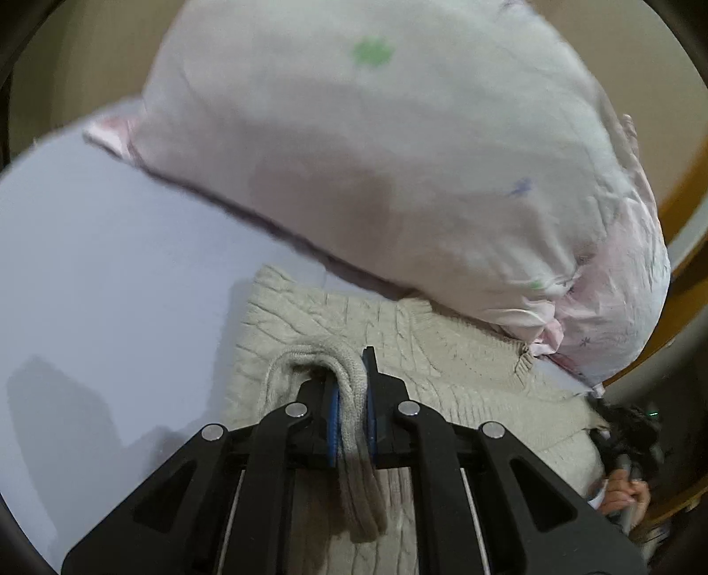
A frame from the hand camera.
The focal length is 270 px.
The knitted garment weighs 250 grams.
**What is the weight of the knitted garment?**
250 grams

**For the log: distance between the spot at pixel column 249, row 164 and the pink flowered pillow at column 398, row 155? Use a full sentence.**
The Euclidean distance from the spot at pixel column 249, row 164 to the pink flowered pillow at column 398, row 155 measures 3.5 inches.

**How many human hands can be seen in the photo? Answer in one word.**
One

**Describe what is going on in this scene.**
A black gripper is holding a fold of a cream knitted garment that lies on a pale surface. Pale pillows with small coloured marks rest behind it. At the right edge, a person's hand is near another dark device by the far end of the garment.

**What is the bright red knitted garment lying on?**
The knitted garment is cream rather than bright red, and it lies on a pale, whitish surface.

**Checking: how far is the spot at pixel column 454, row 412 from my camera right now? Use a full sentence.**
The z-distance from the camera to the spot at pixel column 454, row 412 is 6.5 inches.

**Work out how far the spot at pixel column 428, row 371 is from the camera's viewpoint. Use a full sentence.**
In this image, the depth of the spot at pixel column 428, row 371 is roughly 7.4 inches.

